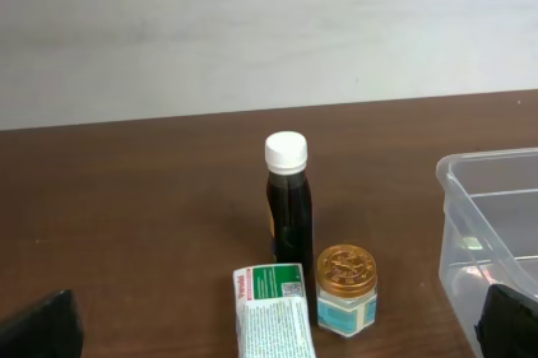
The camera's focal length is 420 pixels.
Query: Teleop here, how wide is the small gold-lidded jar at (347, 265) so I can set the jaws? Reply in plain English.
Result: For the small gold-lidded jar at (347, 265), the width is 3.8 cm.
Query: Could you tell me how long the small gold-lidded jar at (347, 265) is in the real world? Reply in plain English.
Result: Along its longest axis, the small gold-lidded jar at (347, 265) measures 6.0 cm.
